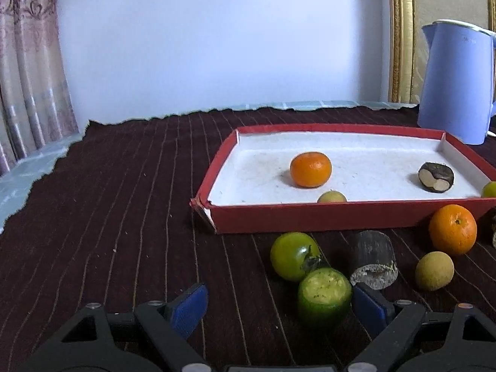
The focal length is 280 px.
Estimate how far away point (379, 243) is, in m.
0.180
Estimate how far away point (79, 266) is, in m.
0.205
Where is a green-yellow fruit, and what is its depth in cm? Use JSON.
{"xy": [434, 271], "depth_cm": 16.9}
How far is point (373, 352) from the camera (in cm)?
6.7
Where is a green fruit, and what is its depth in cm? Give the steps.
Position in the image: (294, 252)
Edge pixels: (276, 272), (311, 237)
Apparent size = √((311 - 276)² + (272 - 237)²) = 49 px
Actual size ≈ 3.4 cm
Distance = focal length × actual size / apparent size = 280 × 3.4 / 49 = 19.4 cm
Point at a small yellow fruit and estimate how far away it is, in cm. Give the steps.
Position in the image: (332, 195)
Edge pixels: (319, 196), (344, 195)
Apparent size = √((344 - 319)² + (196 - 195)²) = 25 px
Actual size ≈ 2.2 cm
Distance = focal length × actual size / apparent size = 280 × 2.2 / 25 = 24.6 cm
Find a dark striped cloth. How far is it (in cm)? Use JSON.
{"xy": [108, 229], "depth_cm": 24.9}
